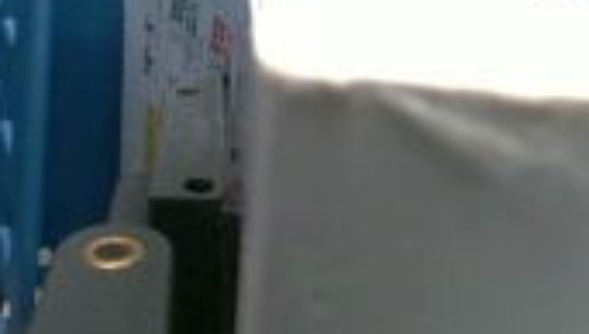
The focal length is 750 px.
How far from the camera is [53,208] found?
23.2 cm

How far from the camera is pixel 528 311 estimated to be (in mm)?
56

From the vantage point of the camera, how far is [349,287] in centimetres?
5.6

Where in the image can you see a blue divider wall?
(5,77)

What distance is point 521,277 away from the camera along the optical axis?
0.055 m

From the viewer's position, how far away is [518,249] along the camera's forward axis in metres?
0.054

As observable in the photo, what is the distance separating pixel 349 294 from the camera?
0.056m

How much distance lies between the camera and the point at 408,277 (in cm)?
5.5
